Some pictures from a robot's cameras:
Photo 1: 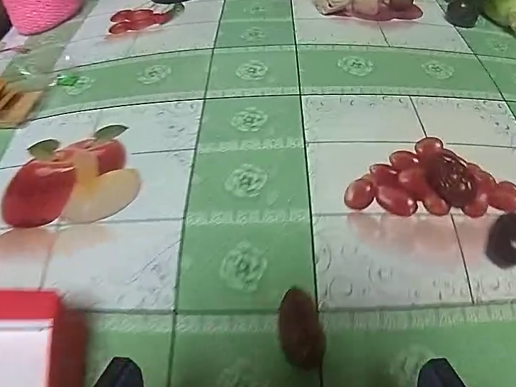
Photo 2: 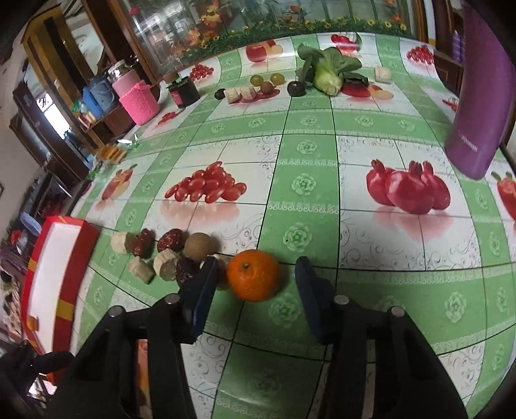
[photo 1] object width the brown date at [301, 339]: 1.7 cm
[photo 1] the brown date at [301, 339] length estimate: 3.3 cm
